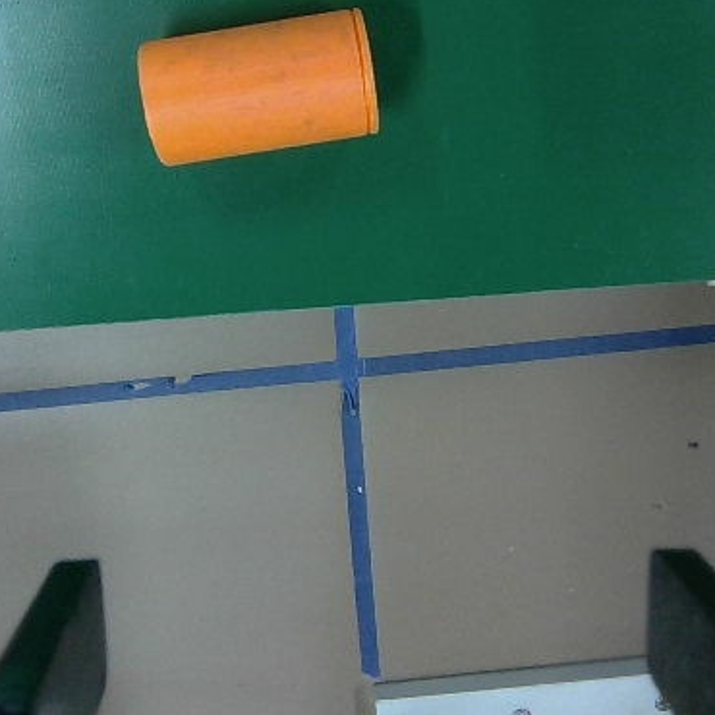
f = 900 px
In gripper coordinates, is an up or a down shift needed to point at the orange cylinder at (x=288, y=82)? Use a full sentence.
In the gripper's frame, pointing straight at the orange cylinder at (x=288, y=82) requires the gripper to move up.

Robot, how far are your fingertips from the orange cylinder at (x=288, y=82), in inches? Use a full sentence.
From the fingertips, the distance to the orange cylinder at (x=288, y=82) comes to 7.7 in.

